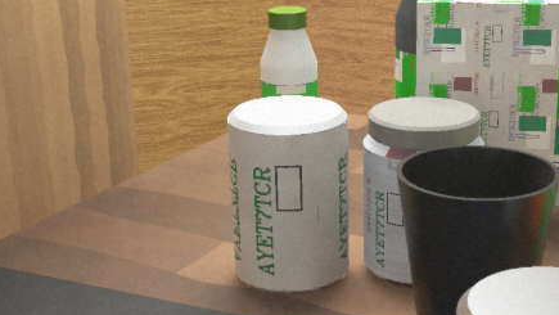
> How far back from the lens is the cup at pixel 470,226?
Approx. 52.8 centimetres.
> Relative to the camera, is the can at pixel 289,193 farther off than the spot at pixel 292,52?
No.
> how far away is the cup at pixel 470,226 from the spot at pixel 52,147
Approx. 64.2 centimetres.
